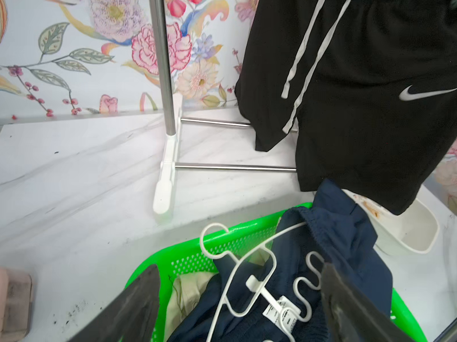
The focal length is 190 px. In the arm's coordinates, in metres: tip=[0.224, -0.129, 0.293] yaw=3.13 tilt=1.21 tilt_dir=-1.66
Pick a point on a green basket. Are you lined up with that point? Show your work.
Green basket: at (180, 259)
Where the gripper would land if lowered vertically: (212, 317)
Error right in the picture ≈ -0.051 m
Error up in the picture ≈ 0.066 m
Picture right, in the arm's axes = (cos(yaw), sin(yaw)) = (cos(3.13), sin(3.13)) = (-1.000, 0.012)
Picture up, in the arm's axes = (-sin(yaw), cos(yaw)) = (-0.012, -1.000)
Move = error right × picture right + error up × picture up = -0.051 × (-1.000, 0.012) + 0.066 × (-0.012, -1.000) = (0.050, -0.067) m
Target = tip + move = (0.224, -0.129) + (0.050, -0.067) = (0.274, -0.196) m
Distance to move = √(0.050² + (-0.067)²) = 0.084 m
Lined up (within 0.02 m)? 0.084 ≥ 0.02, so no
